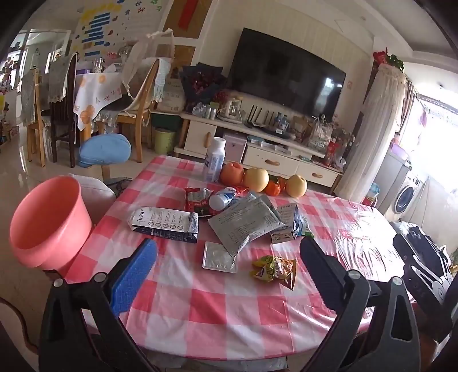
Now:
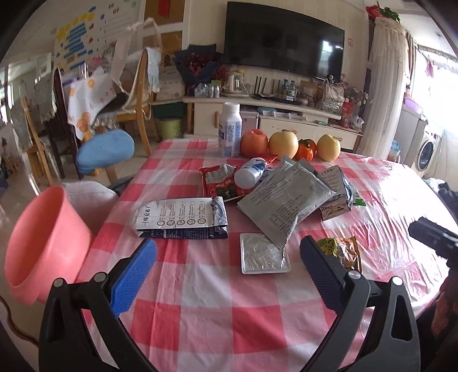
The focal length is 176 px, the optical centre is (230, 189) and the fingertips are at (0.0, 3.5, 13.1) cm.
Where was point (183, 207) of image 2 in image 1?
[168, 216]
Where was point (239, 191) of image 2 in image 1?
[210, 211]
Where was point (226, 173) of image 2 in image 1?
[204, 195]
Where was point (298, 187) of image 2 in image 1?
[254, 215]
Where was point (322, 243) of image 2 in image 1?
[265, 258]
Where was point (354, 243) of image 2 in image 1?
[294, 264]
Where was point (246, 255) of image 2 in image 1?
[207, 257]
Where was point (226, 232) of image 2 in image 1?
[196, 238]
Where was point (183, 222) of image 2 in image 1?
[167, 226]
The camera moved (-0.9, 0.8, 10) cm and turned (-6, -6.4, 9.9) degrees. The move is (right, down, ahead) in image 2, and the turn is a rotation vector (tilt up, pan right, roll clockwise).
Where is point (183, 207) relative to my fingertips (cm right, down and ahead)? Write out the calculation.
In image 1: (168, 216)
Lens distortion: too large to triangulate
Depth by eye ≈ 25.0 cm
Right of the camera ≈ -6.8 cm
Down from the camera ≈ 2.7 cm
Offset = (right, down, depth) − fingertips = (-6.8, 2.7, 25.0) − (0.0, 3.5, 13.1) = (-6.8, -0.8, 11.9) cm
Between the fingers? no
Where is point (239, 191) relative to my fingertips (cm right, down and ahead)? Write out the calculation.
In image 1: (210, 211)
Lens distortion: small
Corrected for the turn = (210, 211) rotated by (6, 6.4, -9.9) degrees = (232, 194)
Parallax in x = 232 − 239 = -7 px, too small to triangulate
Depth by eye ≈ 30.5 cm
Right of the camera = (x − centre x) × depth / focal length = (239 − 230) × 30.5 / 176 = 1.6 cm
Down from the camera = (y − centre y) × depth / focal length = (191 − 189) × 30.5 / 176 = 0.3 cm
Offset = (right, down, depth) − fingertips = (1.6, 0.3, 30.5) − (0.0, 3.5, 13.1) = (1.6, -3.2, 17.4) cm
Between the fingers? no
